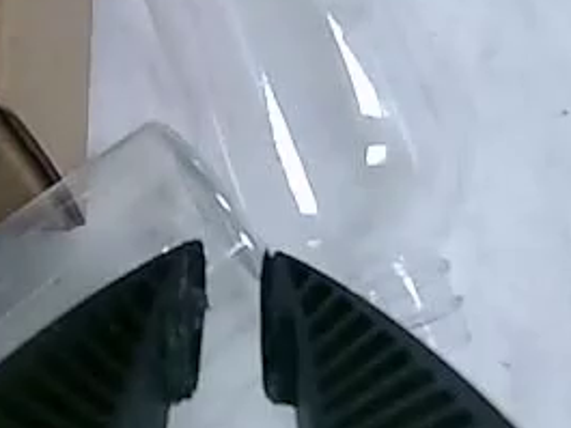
> Could you estimate how far the spot at pixel <337, 194> is from the camera? Tell me briefly.
I'd estimate 7.1 inches.
> What distance is the spot at pixel <524, 220> from the camera at? Tell me briefly.
It's roughly 6.9 inches from the lens.
> Could you work out the distance between the spot at pixel <244, 237> and the spot at pixel <488, 327>? Tell me briefly.
About 1.8 inches apart.
> Is the spot at pixel <244, 237> more than 20 inches from where the picture was taken?
No
> What depth does the camera see the spot at pixel <373, 293> at? Tell me briefly.
The camera is 6.9 inches from the spot at pixel <373, 293>.
> Tell me the distance from the viewpoint to the spot at pixel <548, 272>. Tell me briefly.
The depth is 6.8 inches.
> How far away does the spot at pixel <391, 143> sit from the point where this was shot? Tell me briefly.
The spot at pixel <391, 143> sits about 7.2 inches away.
